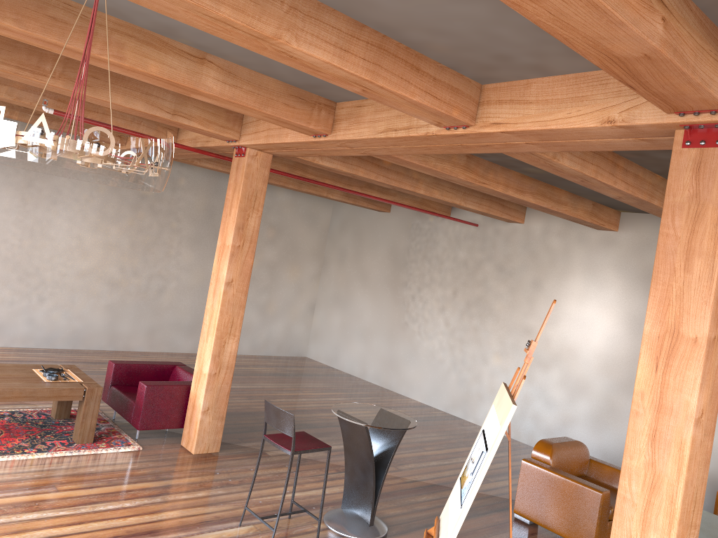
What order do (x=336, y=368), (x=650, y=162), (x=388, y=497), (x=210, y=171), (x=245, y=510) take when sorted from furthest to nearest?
(x=336, y=368), (x=210, y=171), (x=388, y=497), (x=650, y=162), (x=245, y=510)

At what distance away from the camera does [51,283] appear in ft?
31.1

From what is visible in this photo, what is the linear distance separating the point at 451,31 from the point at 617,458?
6.63 meters

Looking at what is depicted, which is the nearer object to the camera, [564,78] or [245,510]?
[564,78]

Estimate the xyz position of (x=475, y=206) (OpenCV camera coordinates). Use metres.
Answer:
(1.61, -0.47, 8.57)

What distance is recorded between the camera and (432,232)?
422 inches

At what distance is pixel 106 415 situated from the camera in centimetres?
677

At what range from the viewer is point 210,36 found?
3895mm

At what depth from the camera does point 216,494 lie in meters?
5.27

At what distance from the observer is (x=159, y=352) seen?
1067 cm

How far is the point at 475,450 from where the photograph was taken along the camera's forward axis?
376cm

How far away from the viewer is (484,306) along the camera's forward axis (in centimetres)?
967

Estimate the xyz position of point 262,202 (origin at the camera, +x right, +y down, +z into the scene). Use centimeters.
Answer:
(-99, -39, 635)

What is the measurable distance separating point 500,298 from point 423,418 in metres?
2.14

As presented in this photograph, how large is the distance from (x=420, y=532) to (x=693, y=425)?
10.0ft

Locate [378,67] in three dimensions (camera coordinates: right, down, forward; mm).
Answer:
(107, -929, 3338)

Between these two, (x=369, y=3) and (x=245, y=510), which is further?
(x=245, y=510)

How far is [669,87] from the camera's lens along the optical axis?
264 cm

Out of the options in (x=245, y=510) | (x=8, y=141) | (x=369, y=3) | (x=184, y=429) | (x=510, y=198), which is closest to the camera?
(x=8, y=141)

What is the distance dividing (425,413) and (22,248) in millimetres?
6534

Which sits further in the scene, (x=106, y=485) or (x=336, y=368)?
(x=336, y=368)

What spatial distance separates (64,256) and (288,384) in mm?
4004

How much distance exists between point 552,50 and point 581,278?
5.96m
